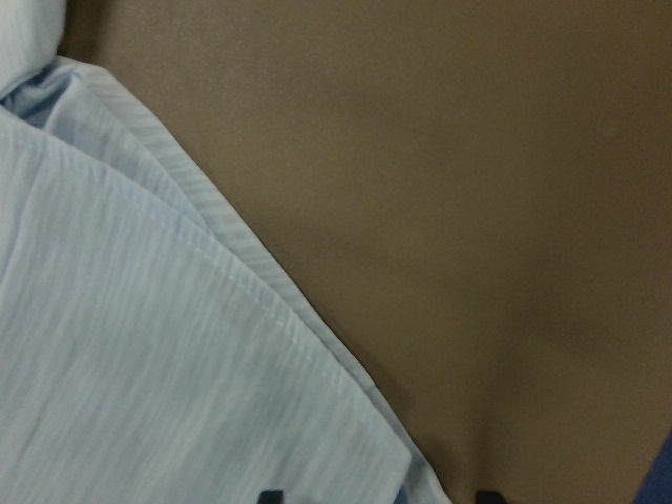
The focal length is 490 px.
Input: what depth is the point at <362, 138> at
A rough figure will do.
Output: roughly 16 cm
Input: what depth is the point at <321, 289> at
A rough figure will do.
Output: roughly 16 cm
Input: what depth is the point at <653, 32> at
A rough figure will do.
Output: roughly 15 cm
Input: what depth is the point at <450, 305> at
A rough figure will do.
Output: roughly 16 cm
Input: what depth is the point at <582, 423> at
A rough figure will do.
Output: roughly 15 cm
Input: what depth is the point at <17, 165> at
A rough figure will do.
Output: roughly 17 cm
